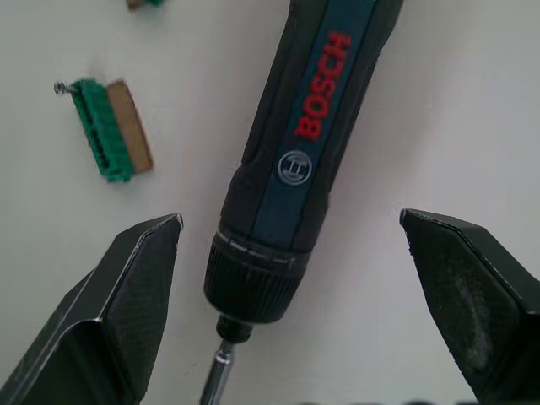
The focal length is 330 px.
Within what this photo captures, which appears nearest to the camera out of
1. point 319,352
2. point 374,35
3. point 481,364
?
point 481,364

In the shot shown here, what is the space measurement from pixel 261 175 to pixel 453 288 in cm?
6.6

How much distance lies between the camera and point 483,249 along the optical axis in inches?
2.72

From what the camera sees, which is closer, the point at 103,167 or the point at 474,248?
the point at 474,248

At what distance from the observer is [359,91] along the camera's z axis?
0.363 feet

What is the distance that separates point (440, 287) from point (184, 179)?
118mm

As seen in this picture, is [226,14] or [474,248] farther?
[226,14]

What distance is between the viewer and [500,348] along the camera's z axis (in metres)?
0.062

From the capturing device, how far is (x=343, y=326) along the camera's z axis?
134 millimetres

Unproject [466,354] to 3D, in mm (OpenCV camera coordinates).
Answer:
(42, 34, 71)

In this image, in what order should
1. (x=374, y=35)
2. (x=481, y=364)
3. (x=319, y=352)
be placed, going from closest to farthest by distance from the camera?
(x=481, y=364), (x=374, y=35), (x=319, y=352)

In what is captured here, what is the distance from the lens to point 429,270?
86mm

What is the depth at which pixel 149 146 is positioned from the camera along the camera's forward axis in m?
0.164

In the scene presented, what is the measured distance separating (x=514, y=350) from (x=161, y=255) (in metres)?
0.079

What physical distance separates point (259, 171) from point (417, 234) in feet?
0.176

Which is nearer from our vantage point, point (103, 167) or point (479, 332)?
point (479, 332)

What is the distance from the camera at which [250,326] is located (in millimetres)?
127

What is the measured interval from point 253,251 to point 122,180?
0.077 m

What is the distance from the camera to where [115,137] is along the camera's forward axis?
154 millimetres

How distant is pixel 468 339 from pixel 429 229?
0.090ft

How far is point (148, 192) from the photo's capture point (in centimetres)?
16.5

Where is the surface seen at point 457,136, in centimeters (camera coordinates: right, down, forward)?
(7.4, -2.5, 13.1)

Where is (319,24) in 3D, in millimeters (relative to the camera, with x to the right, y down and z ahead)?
(16, -57, 107)
